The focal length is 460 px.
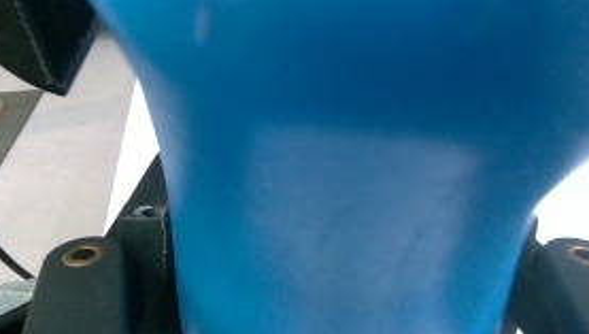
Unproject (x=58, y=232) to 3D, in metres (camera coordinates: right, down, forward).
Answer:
(-0.631, 0.177, 1.199)

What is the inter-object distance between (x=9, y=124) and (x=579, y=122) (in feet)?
6.068

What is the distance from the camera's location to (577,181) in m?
0.260

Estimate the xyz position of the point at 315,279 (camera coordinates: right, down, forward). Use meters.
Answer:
(0.003, 0.015, 0.062)

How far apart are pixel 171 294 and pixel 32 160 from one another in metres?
1.571

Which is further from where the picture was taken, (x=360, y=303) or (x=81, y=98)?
(x=81, y=98)

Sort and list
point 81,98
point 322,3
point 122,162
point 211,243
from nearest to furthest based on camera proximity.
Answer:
point 322,3
point 211,243
point 122,162
point 81,98

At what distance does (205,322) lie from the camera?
0.074 meters

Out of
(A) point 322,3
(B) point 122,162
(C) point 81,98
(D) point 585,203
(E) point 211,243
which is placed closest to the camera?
(A) point 322,3

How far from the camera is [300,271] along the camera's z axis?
0.201 feet

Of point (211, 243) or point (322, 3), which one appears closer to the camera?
point (322, 3)

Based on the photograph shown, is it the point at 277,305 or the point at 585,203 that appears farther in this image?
the point at 585,203

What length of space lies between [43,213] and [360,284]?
1.390m

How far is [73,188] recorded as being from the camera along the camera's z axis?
132.4 centimetres

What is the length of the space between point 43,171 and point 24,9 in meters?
1.521

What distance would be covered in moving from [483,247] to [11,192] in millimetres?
1523

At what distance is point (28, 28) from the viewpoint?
55 millimetres

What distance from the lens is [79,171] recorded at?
137.6 centimetres

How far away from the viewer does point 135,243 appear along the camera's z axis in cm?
8.1

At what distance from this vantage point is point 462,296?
68 mm

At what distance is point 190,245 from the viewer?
6.7 centimetres

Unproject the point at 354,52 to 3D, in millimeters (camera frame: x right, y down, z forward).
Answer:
(5, -10, 41)
